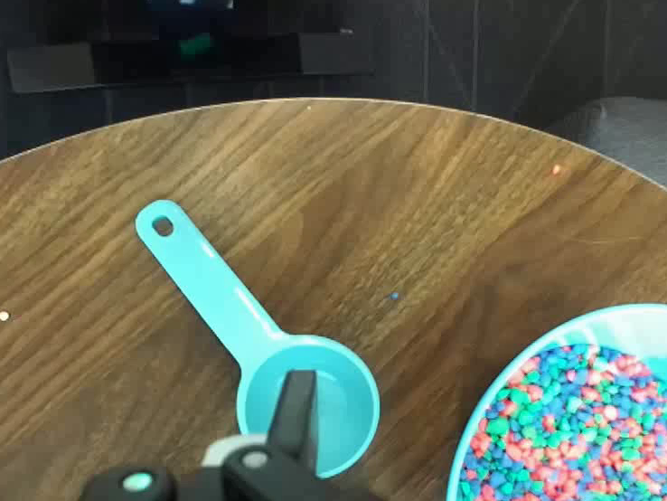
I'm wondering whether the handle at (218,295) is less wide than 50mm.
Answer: Yes.
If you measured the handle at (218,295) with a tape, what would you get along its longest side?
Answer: About 87mm.
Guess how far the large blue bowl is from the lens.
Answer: About 306mm.
